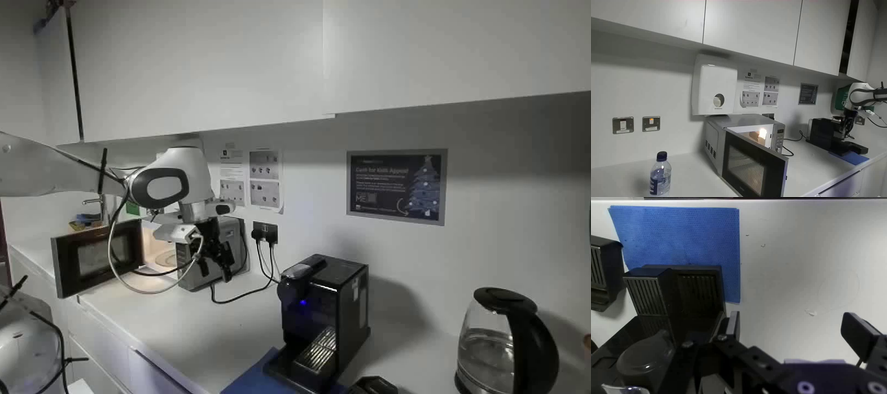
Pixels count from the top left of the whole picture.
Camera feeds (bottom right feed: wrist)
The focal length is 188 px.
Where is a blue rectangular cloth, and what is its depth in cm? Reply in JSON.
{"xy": [681, 235], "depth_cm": 37.8}
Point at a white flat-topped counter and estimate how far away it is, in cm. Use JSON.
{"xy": [788, 265], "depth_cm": 38.5}
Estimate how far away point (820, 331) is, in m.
0.453
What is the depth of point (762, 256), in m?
0.381
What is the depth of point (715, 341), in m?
0.113
